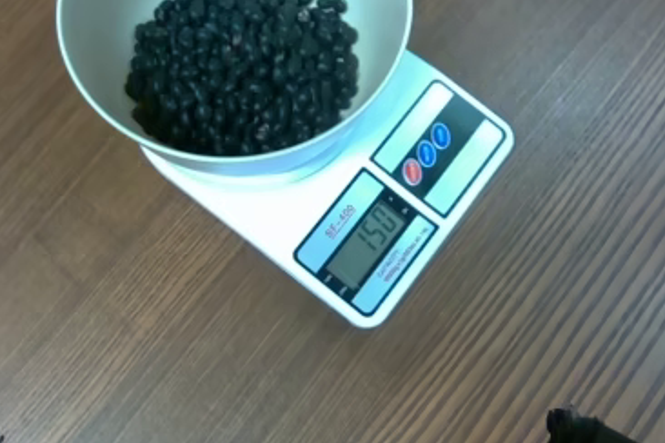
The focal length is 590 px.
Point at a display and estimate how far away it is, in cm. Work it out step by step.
Location: (382, 224)
Edge pixels: (340, 279), (393, 209)
Span in pixels = √((393 - 340)² + (279 - 209)²) = 88 px
True span ≈ 5.0 cm
Distance = focal length × true span / span in pixels = 590 × 5.0 / 88 = 33.5 cm
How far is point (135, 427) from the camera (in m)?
0.325
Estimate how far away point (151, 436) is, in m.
0.324
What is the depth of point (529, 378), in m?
0.331
